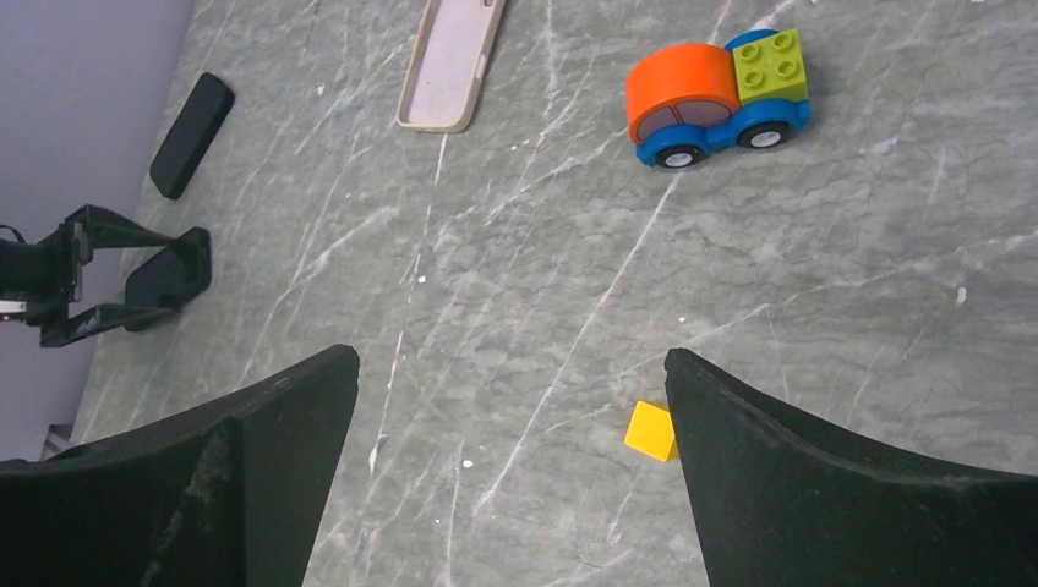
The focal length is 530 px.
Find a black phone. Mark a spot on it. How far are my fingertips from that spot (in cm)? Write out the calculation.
Where the fingertips would meet: at (508, 357), depth ≈ 14.9 cm
Black phone: at (211, 100), depth ≈ 61.5 cm
Forward = object depth − fingertip depth = 61.5 − 14.9 = 46.6 cm
Right of the fingertips ≈ -36.5 cm
Down from the fingertips ≈ -24.1 cm
Straight-line distance = √(forward² + right² + down²) = √(46.6² + (-36.5)² + (-24.1)²) = 63.9 cm
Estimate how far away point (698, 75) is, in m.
0.28
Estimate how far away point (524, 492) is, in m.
0.34
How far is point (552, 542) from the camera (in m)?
0.32
